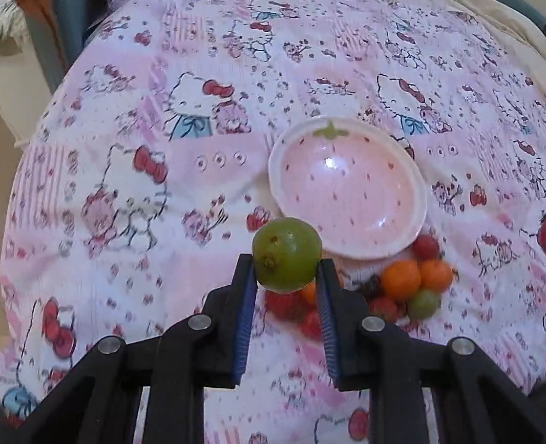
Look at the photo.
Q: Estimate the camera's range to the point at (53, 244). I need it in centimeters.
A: approx. 25.1 centimeters
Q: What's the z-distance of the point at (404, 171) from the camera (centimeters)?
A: approx. 36.5 centimeters
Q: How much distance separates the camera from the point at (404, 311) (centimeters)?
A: approx. 28.6 centimeters
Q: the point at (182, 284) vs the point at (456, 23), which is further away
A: the point at (456, 23)
